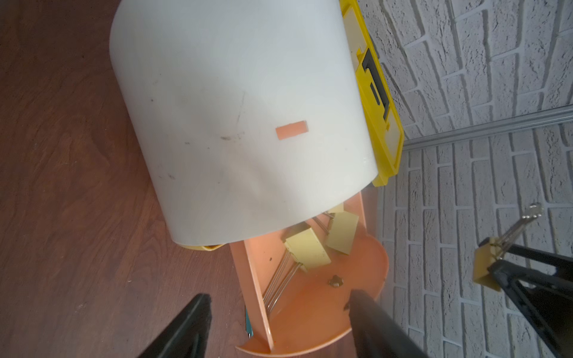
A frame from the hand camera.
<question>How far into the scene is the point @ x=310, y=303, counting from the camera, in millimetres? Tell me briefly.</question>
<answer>Around 196 mm.</answer>
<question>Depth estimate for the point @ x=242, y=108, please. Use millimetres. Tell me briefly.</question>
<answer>It's about 127 mm away.</answer>
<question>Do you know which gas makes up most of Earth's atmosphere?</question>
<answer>Nitrogen</answer>
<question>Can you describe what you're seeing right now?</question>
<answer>I see a large white curved object over an orange tray holding small yellowish blocks and metal pieces, with a yellow object behind it, a dark brown wood-like surface and a white brick-patterned surface.</answer>
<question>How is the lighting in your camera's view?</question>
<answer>The lighting is fairly dim, with the left side of the view especially dark.</answer>
